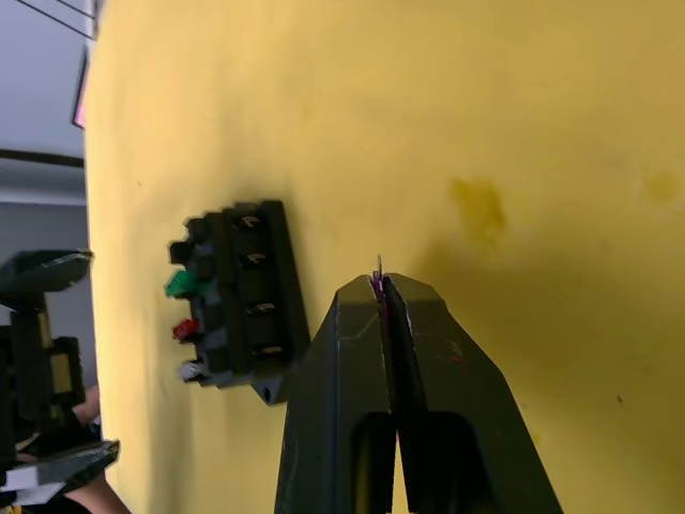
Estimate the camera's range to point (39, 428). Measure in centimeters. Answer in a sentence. In camera coordinates, point (39, 428) has a depth of 20.0 centimeters.
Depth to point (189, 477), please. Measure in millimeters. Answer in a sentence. The distance from the camera to point (189, 477) is 253 millimeters.
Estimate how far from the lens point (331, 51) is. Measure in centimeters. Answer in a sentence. Point (331, 51) appears at a camera distance of 13.5 centimeters.
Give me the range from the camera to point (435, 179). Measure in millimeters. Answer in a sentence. From the lens, point (435, 179) is about 105 millimeters away.
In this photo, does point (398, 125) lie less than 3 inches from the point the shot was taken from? no
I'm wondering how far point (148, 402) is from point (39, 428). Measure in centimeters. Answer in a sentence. Taking depth into account, point (39, 428) and point (148, 402) are 13.4 centimeters apart.
